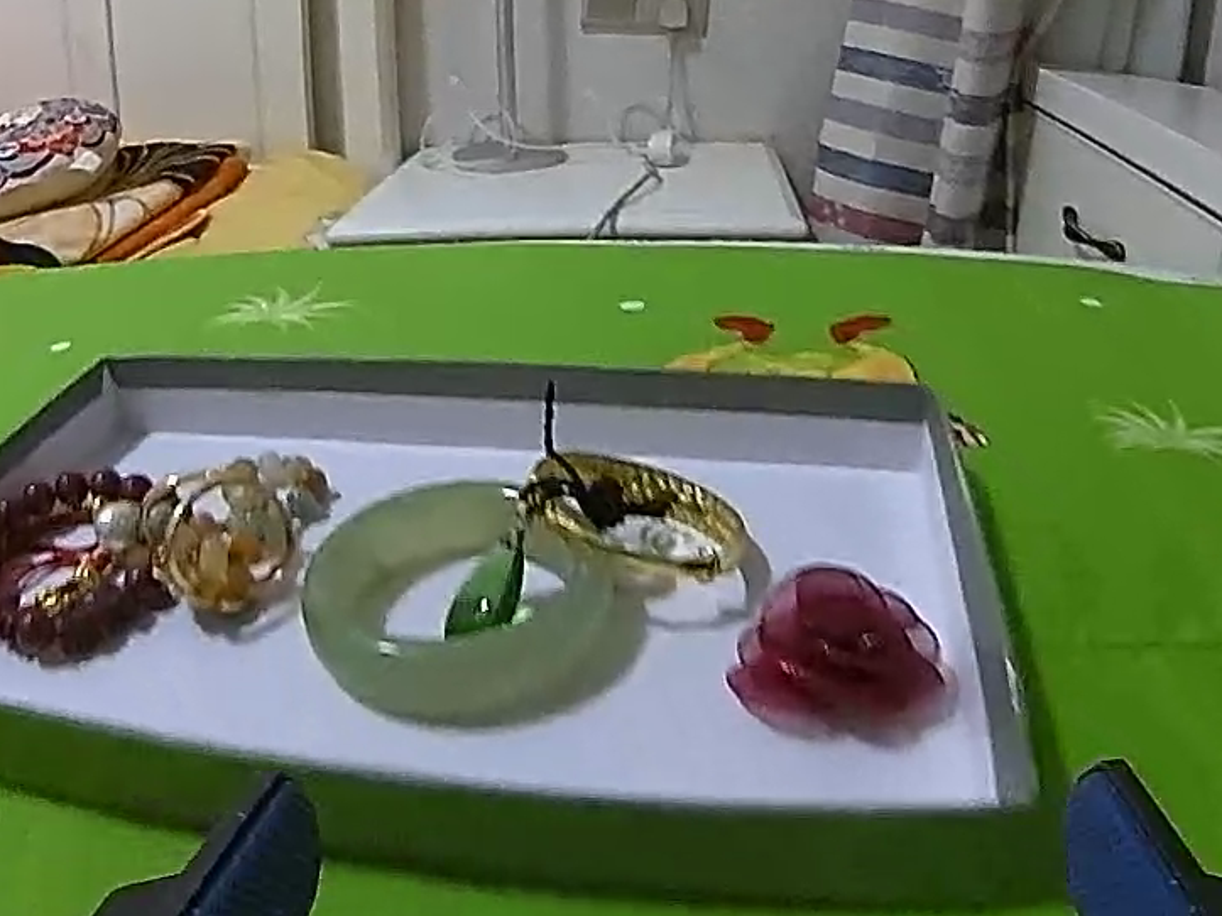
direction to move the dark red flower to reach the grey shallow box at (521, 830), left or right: left
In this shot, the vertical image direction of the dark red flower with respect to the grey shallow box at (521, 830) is up.
